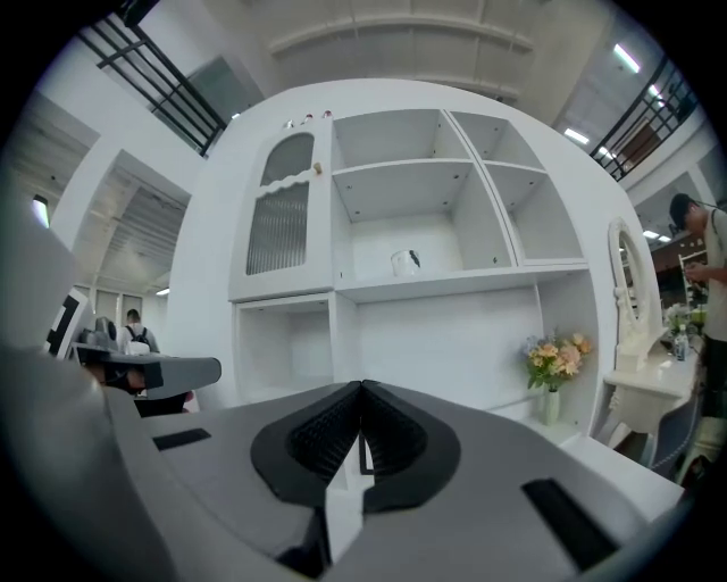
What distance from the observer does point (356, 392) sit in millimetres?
97

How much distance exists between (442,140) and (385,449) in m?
0.815

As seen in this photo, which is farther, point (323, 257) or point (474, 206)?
point (474, 206)

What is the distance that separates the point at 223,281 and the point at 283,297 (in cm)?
59.3

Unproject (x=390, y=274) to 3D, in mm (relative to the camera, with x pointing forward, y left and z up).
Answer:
(581, -89, 64)

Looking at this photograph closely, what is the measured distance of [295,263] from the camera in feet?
1.178

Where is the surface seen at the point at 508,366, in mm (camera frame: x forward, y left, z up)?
(458, -495, -253)

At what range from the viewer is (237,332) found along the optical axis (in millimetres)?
375

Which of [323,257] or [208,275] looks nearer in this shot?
[323,257]

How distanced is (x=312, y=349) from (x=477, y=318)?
1.883 feet

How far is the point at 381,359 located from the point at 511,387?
0.483 m

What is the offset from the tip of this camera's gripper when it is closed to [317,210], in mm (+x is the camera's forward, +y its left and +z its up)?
(264, 102, 246)

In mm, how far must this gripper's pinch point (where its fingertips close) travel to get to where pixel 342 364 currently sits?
246

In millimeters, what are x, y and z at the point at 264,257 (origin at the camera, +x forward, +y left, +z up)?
(380, 245, 87)

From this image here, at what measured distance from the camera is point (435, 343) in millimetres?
515

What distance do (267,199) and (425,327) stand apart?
2.024 ft

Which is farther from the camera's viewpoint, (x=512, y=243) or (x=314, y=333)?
(x=314, y=333)

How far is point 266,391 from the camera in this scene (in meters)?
0.399

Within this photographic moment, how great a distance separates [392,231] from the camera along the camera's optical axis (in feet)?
1.979

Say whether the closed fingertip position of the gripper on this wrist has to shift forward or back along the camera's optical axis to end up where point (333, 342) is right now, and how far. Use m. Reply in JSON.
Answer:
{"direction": "forward", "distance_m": 0.224}

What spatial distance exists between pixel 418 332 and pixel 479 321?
0.704 ft

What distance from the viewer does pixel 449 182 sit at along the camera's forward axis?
43.2 centimetres

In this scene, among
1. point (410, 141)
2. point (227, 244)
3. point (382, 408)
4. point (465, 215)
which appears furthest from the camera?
point (227, 244)

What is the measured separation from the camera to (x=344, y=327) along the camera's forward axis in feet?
1.272

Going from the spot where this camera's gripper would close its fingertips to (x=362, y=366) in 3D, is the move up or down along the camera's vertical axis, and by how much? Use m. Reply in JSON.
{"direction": "down", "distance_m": 0.189}

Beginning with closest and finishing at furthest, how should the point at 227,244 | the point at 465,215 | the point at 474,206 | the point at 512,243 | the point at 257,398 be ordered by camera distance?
the point at 512,243 < the point at 257,398 < the point at 474,206 < the point at 465,215 < the point at 227,244

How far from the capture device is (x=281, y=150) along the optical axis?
1.484 feet
